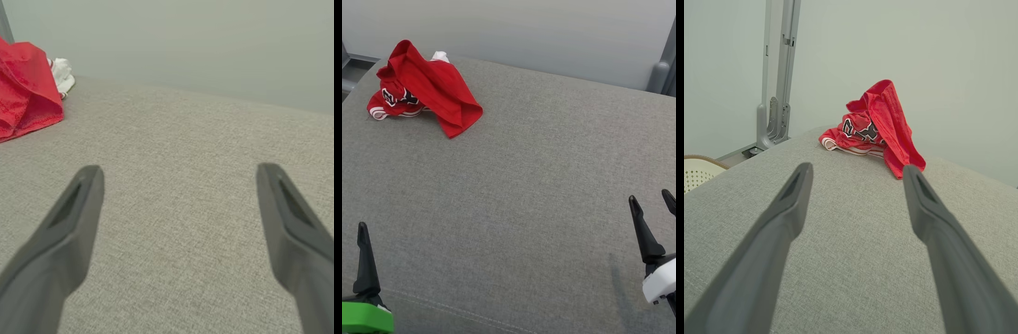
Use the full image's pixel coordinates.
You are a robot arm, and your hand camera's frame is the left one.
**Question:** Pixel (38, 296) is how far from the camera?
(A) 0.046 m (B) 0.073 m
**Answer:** (B) 0.073 m

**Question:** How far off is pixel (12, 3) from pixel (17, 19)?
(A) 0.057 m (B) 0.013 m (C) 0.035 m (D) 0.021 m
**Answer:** (C) 0.035 m

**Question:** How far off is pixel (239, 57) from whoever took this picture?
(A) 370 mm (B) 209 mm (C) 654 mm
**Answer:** (C) 654 mm

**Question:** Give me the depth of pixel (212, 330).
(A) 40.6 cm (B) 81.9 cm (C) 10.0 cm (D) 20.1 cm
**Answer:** (D) 20.1 cm

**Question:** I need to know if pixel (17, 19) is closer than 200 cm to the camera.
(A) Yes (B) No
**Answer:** (A) Yes

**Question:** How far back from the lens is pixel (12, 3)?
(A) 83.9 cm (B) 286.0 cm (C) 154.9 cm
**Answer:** (A) 83.9 cm

